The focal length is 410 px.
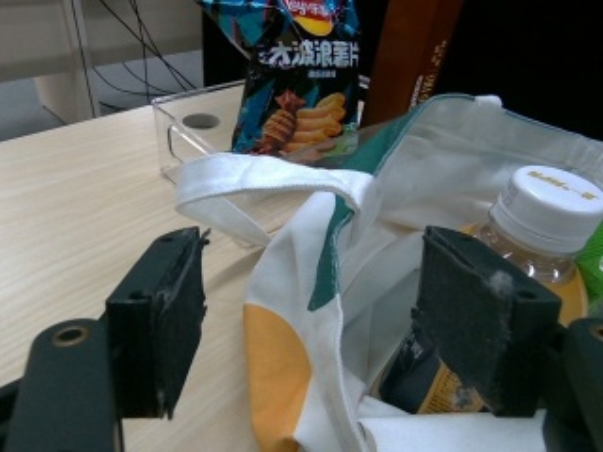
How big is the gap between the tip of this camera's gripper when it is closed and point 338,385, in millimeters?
59

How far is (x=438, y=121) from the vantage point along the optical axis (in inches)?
11.22

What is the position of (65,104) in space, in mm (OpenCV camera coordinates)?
(-1032, -531, 1722)

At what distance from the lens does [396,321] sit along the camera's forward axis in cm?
30.4

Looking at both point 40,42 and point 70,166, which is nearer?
point 70,166

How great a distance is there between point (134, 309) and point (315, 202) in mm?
181

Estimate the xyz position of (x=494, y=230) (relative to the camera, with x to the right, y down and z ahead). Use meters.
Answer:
(0.070, 0.002, 0.153)

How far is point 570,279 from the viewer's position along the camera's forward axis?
0.152m

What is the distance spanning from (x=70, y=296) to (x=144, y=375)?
0.257 metres

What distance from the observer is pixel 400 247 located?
33.7 cm

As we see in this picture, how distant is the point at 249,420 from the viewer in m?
0.235

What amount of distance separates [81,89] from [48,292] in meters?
1.564

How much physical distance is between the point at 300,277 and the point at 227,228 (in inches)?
4.57

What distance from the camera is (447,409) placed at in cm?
18.6

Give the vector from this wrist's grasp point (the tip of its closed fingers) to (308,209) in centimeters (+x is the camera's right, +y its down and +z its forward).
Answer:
(0.0, -1.7, 12.5)

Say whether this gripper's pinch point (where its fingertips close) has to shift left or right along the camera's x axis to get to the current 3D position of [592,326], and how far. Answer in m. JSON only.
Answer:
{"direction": "right", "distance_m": 0.041}

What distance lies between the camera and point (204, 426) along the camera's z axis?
8.96 inches

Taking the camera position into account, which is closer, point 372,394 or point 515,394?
point 515,394

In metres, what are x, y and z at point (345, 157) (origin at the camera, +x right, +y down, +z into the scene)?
(0.039, -0.061, 0.364)

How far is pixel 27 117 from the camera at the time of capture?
1824 mm

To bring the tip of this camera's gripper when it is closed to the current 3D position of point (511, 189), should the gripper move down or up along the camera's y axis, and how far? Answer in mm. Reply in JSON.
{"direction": "up", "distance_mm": 20}

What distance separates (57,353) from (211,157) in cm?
15.5

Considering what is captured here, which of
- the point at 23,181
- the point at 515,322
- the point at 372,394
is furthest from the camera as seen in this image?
the point at 23,181

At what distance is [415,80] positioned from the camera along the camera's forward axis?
40.3 centimetres

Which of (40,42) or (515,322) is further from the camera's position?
(40,42)

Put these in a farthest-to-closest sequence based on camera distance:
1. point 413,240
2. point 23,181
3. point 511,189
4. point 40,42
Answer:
1. point 40,42
2. point 23,181
3. point 413,240
4. point 511,189

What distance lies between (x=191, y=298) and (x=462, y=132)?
26.9cm
